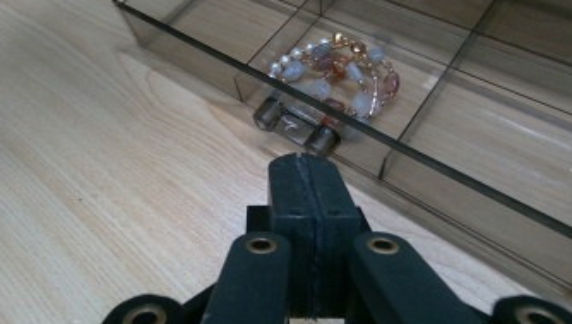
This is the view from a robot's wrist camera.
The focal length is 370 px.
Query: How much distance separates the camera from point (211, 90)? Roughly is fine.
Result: 7 in.
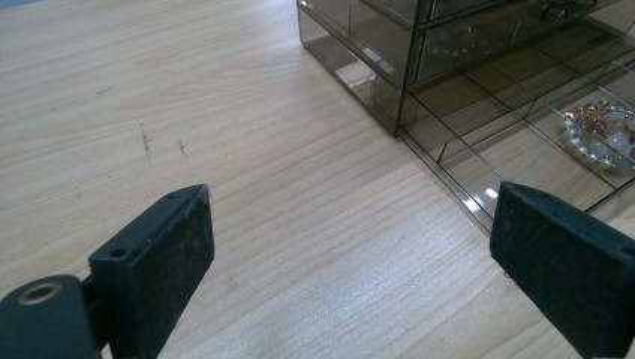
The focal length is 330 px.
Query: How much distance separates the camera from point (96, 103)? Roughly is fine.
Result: 9 in.
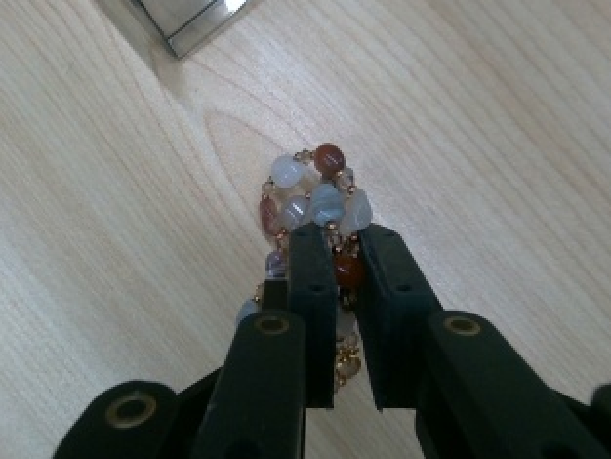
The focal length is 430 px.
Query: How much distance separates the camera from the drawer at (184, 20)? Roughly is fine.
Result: 5 in.
